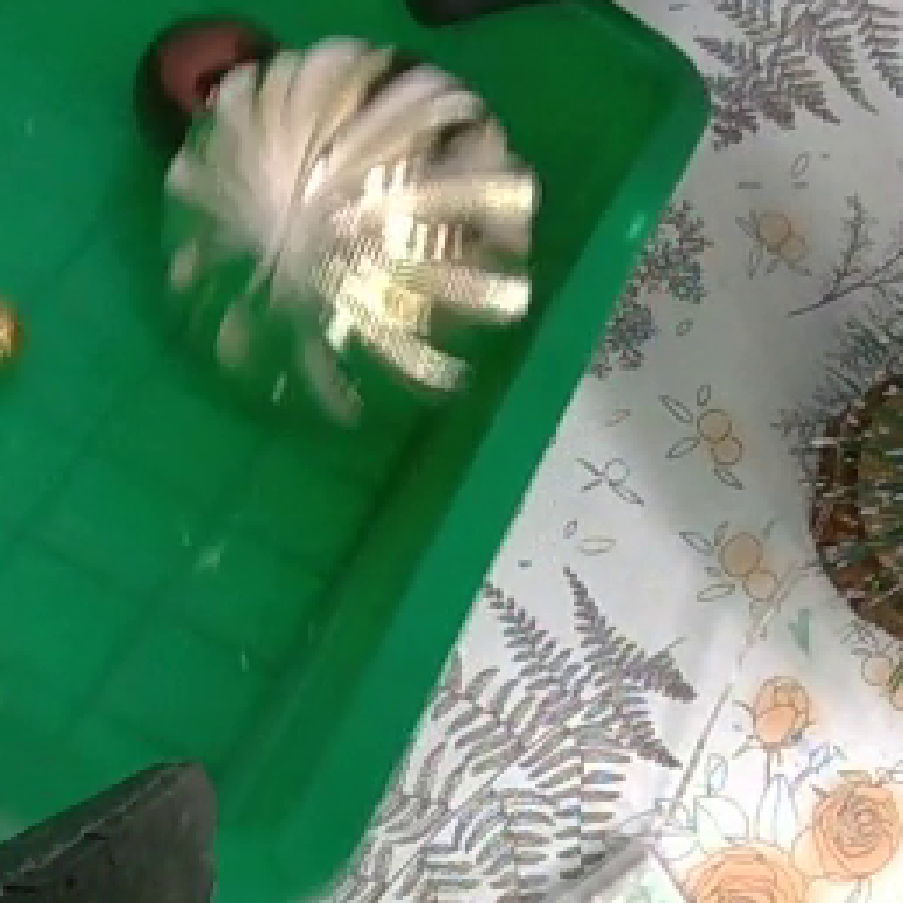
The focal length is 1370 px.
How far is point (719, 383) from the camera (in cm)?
38.1
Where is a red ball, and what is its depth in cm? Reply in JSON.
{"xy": [197, 50], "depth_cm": 31.1}
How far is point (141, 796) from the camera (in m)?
0.129
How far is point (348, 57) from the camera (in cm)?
29.7
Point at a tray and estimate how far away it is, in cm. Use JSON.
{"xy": [26, 586], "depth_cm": 30.1}
